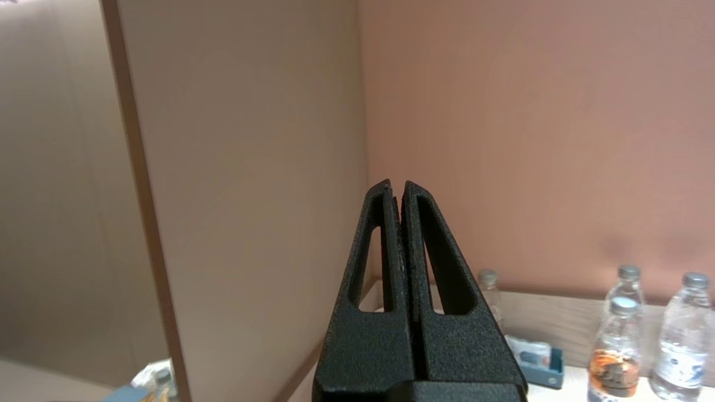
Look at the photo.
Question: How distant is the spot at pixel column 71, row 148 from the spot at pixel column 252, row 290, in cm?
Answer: ~86.6 cm

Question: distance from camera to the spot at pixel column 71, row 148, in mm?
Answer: ~1030 mm

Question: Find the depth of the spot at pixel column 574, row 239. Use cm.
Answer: ~72.2 cm

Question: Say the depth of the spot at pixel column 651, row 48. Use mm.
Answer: ~608 mm

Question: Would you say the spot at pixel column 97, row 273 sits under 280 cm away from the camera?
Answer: Yes

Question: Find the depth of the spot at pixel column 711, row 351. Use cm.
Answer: ~67.1 cm

